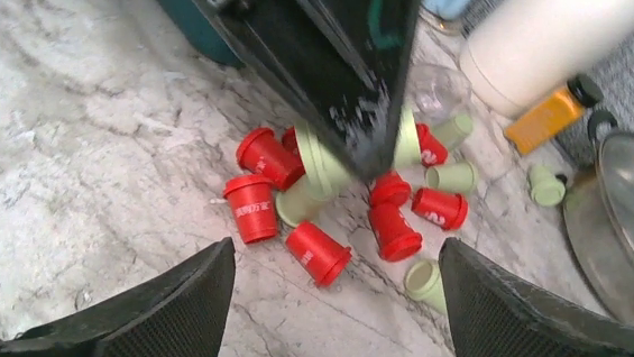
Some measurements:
With the orange bottle as the goal, is the required motion of the red pod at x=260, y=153 to the left or to the right in the image?
Right
Moving forward 76 centimetres, would the gripper's fingertips go farther than the orange bottle? Write 1 for yes and 0 for no.
1
Destination is the orange bottle. Moving the red pod there: closer to the camera or farther from the camera?
Farther
